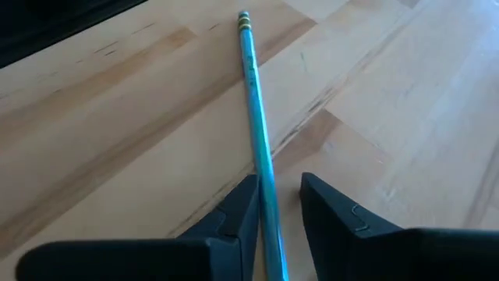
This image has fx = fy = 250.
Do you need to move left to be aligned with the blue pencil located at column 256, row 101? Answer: yes
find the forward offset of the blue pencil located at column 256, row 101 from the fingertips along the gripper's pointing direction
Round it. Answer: Estimated 3 cm.
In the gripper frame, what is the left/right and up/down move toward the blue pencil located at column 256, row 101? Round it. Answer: It's 1 cm to the left and 3 cm up in the gripper's frame.
